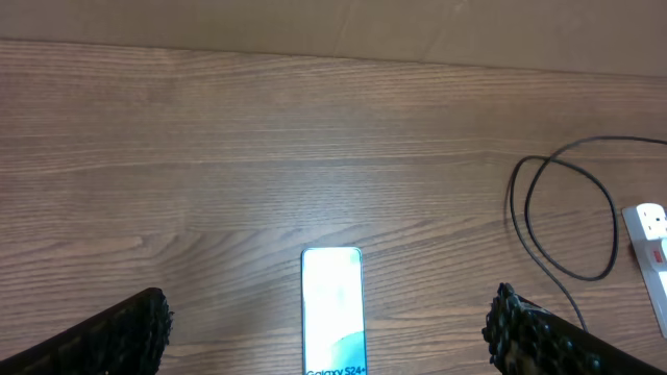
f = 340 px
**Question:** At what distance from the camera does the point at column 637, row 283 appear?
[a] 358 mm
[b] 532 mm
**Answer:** b

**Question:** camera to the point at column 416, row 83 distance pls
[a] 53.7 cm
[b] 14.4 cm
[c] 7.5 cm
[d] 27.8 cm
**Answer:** a

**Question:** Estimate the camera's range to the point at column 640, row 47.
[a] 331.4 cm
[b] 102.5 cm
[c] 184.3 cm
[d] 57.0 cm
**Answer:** d

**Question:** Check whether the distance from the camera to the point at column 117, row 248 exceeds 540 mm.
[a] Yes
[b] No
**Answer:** b

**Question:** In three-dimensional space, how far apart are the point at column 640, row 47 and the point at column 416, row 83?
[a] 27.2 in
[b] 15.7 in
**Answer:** b

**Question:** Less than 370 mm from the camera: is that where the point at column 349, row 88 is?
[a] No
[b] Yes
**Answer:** a

